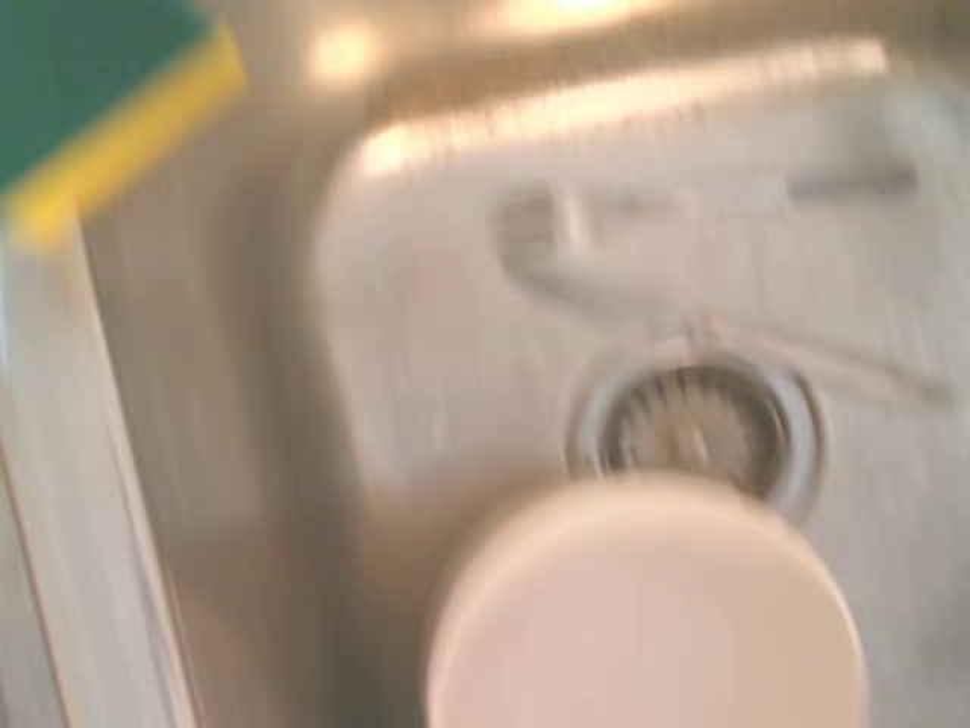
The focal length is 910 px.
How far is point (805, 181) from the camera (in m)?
0.417
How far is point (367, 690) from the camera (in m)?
0.416
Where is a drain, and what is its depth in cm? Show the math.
Position in the image: (722, 416)
Endpoints: (593, 397), (820, 449)
Size in the image = √((820 - 593)² + (449 - 397)²) = 233 px
Physical size ≈ 10.8 cm
Distance from the camera = focal length × physical size / size in the image = 910 × 10.8 / 233 = 42.2 cm
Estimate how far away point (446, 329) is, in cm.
40.5
